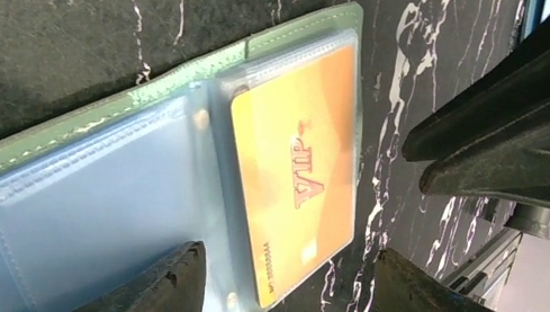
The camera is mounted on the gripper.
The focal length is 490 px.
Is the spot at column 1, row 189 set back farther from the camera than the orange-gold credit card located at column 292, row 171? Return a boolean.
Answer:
False
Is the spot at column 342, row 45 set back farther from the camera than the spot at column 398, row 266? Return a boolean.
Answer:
True
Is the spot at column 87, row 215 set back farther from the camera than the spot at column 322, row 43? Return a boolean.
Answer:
False
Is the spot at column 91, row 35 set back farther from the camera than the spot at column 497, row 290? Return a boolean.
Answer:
False
